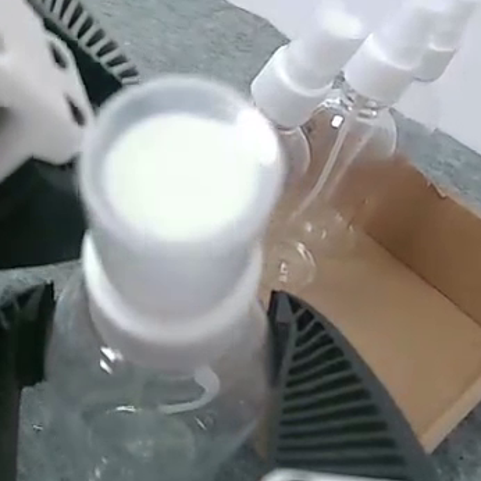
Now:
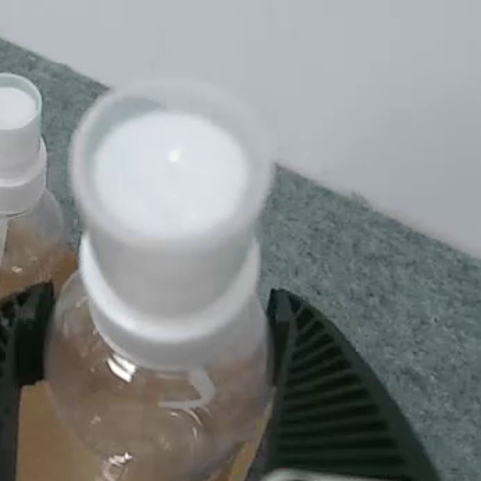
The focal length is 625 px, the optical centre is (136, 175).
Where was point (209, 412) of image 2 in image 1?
moved
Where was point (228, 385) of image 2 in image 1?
moved
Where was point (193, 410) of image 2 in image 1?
moved
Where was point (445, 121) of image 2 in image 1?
out of view
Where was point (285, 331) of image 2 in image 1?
on the gripper
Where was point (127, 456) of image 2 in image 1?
moved
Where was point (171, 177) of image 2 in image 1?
moved
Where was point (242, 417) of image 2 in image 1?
on the gripper
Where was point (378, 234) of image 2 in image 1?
out of view
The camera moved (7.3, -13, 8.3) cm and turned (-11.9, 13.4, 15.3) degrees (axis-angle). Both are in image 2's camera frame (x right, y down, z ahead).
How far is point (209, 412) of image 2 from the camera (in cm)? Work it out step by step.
In image 1: it moved, so can't triangulate
Depth by eye ≈ 10.7 cm
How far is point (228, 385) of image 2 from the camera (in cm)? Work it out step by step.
In image 1: it moved, so can't triangulate
Depth by eye ≈ 10.6 cm
